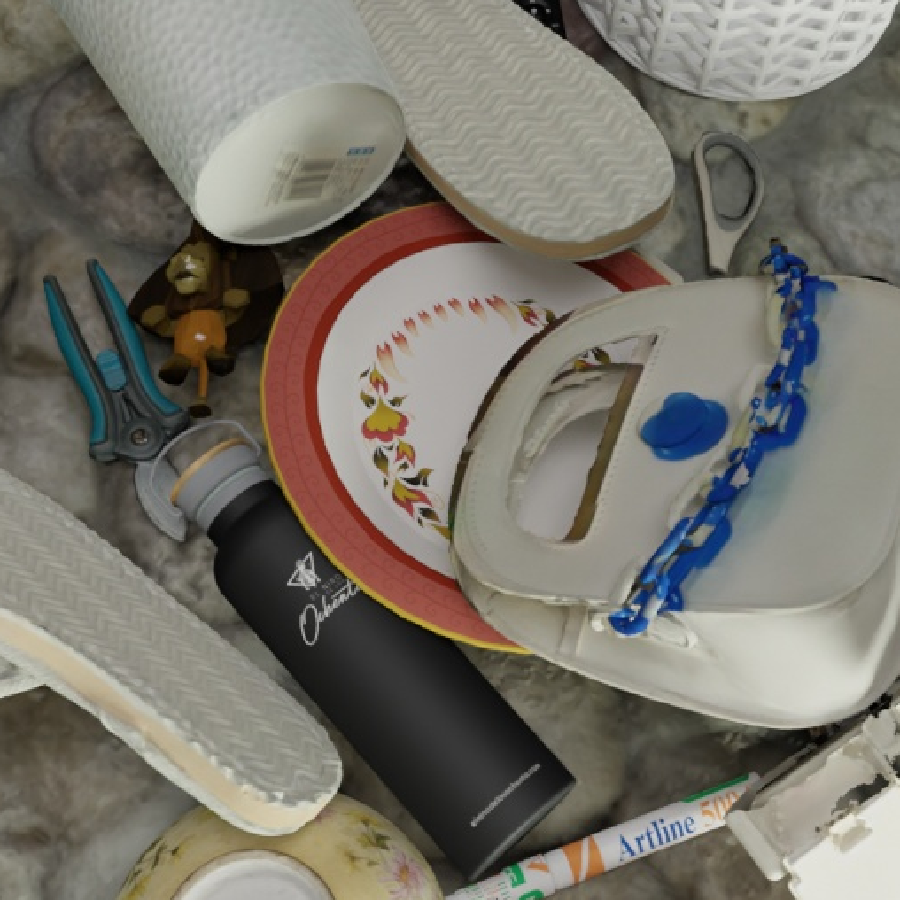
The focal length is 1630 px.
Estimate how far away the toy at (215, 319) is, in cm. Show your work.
Edges: (269, 249), (164, 383)
True size across the line of sight ≈ 7.9 cm
Size in the image = sqrt((269 - 164)^2 + (383 - 249)^2) = 170 px
Distance = focal length * true size / size in the image = 1630 * 7.9 / 170 = 75.7 cm
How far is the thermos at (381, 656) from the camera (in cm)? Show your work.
Edges: (172, 439), (526, 836)
True size across the line of sight ≈ 22.9 cm
Size in the image = sqrt((526 - 172)^2 + (836 - 439)^2) = 532 px
Distance = focal length * true size / size in the image = 1630 * 22.9 / 532 = 70.2 cm
